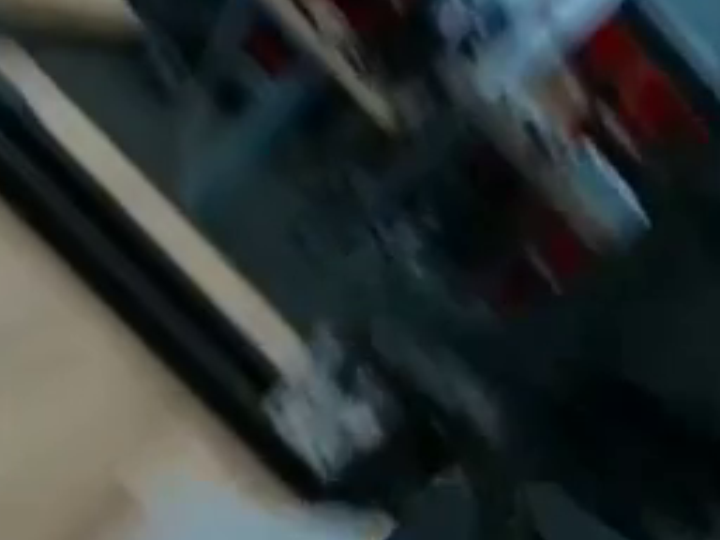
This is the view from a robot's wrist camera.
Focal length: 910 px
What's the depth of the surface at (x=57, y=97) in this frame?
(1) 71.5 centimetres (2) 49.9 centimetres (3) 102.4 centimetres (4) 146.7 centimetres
(1)
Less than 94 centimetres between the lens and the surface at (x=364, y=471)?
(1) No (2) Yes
(2)
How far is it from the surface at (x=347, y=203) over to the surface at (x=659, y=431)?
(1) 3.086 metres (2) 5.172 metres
(1)
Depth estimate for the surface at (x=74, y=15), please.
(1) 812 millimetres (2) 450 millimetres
(1)
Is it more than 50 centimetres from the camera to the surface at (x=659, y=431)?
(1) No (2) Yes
(1)
